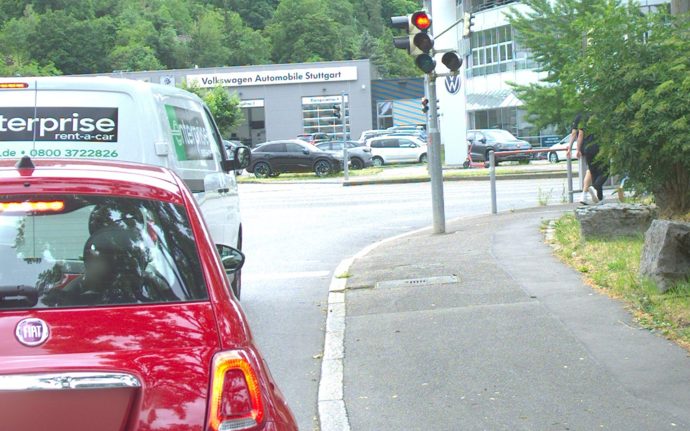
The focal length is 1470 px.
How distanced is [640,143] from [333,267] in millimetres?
4218

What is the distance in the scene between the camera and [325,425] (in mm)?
8037

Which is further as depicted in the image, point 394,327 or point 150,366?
point 394,327

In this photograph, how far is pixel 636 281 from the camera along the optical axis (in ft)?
40.8

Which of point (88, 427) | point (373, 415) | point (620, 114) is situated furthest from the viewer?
point (620, 114)

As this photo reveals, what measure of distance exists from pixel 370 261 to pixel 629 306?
19.5 feet

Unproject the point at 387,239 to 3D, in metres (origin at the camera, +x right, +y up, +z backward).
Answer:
(0.60, -0.33, -20.74)

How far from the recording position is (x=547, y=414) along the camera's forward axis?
772 centimetres

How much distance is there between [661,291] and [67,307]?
247 inches

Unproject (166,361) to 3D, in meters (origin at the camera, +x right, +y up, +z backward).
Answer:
(-0.51, -0.42, -4.26)

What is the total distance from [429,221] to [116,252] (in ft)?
63.5

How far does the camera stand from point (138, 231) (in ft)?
16.6

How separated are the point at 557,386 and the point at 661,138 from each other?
9.98m

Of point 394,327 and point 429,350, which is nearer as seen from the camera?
point 429,350

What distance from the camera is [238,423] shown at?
422 centimetres

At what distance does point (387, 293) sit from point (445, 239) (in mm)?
5942

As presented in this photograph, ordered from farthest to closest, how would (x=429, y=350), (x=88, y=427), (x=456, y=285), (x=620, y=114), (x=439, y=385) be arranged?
(x=620, y=114) → (x=456, y=285) → (x=429, y=350) → (x=439, y=385) → (x=88, y=427)

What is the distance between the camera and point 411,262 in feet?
52.1

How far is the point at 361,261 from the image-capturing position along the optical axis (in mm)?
17119

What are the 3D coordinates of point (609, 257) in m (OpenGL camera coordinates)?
(2.61, -0.41, -14.58)

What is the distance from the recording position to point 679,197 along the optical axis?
1919 cm

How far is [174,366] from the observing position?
13.9ft

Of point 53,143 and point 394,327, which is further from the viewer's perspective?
point 394,327
